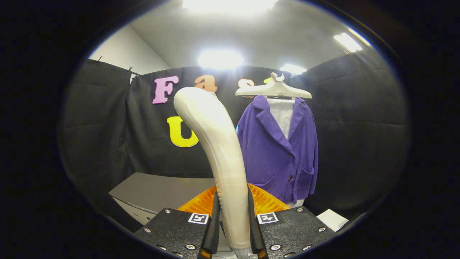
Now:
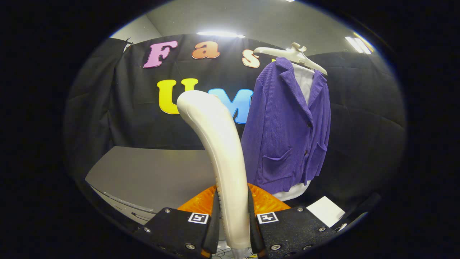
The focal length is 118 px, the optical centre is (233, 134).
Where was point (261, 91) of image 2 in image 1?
[242, 134]
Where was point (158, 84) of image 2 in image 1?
[167, 120]
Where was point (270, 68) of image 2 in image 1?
[248, 110]
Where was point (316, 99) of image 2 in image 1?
[296, 130]
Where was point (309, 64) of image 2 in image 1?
[290, 93]
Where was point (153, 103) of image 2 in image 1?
[165, 137]
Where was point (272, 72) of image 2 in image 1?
[250, 115]
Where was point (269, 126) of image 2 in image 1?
[251, 161]
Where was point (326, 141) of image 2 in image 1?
[315, 163]
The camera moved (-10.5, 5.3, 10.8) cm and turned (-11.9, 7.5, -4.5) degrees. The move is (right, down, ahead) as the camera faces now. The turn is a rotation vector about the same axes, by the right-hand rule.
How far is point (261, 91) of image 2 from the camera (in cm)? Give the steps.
Same point in image 1: (242, 134)
Lens distortion: too large to triangulate
Depth ≈ 33.8 cm
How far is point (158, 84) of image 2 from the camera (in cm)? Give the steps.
Same point in image 1: (167, 120)
Lens distortion: too large to triangulate
Depth ≈ 62.3 cm
